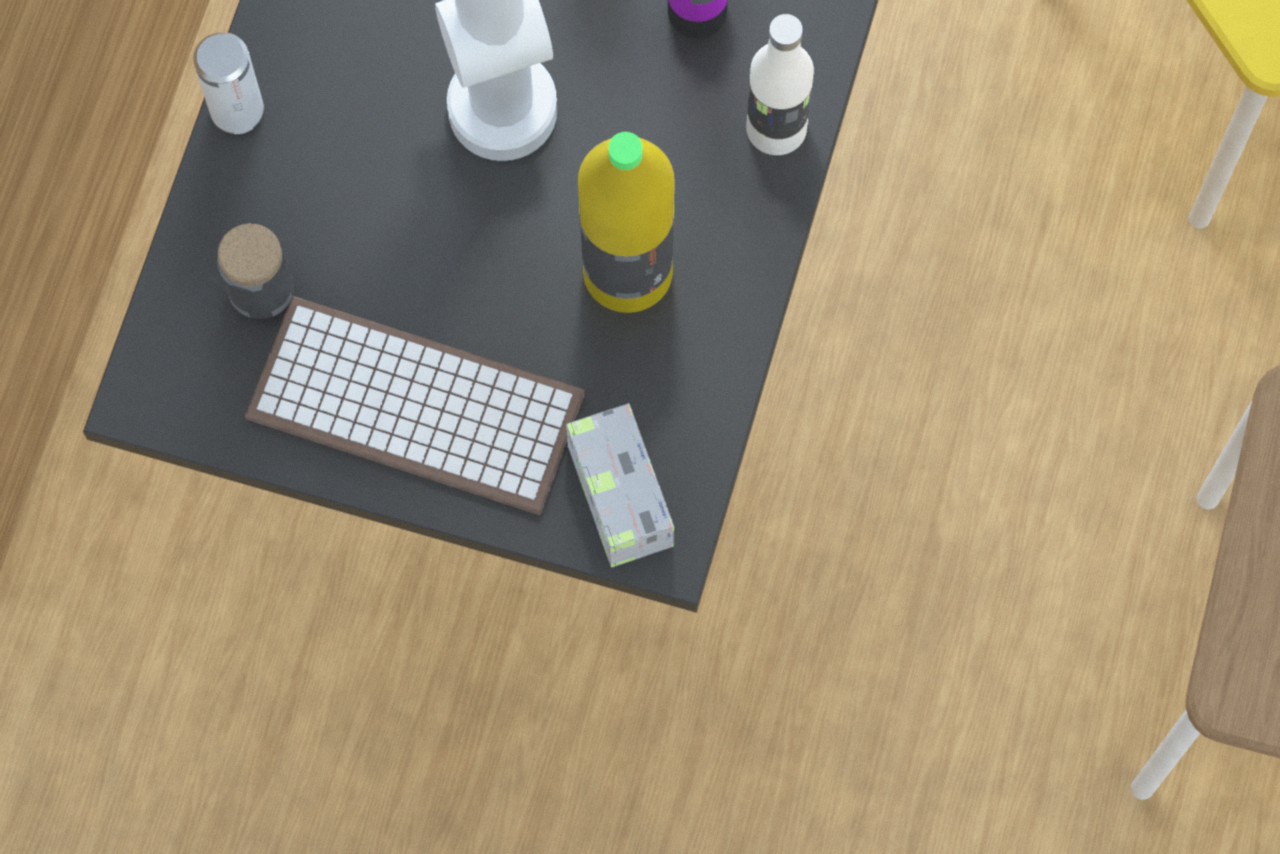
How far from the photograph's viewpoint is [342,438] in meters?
3.052

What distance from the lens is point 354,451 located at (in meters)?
3.050

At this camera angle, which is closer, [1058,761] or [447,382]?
[447,382]

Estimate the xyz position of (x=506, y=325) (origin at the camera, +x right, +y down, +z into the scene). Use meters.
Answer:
(-0.130, -0.099, 3.101)

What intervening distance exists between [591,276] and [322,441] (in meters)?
0.303

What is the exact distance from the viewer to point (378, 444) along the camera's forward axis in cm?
304.7

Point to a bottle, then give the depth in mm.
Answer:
(626, 222), 2880 mm

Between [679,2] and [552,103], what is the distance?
0.159 meters

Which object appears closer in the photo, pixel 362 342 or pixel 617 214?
pixel 617 214

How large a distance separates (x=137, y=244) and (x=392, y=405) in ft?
3.704

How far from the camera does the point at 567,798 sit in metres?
3.871

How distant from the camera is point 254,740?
153.28 inches

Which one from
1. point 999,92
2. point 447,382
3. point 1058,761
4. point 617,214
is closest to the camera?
point 617,214

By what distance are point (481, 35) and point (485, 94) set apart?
0.128 m

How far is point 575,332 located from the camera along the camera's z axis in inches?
122.01

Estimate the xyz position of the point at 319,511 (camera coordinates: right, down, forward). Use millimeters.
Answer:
(-401, 106, 3981)

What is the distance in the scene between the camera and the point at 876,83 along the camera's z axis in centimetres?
415.5

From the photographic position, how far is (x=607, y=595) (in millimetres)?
3947
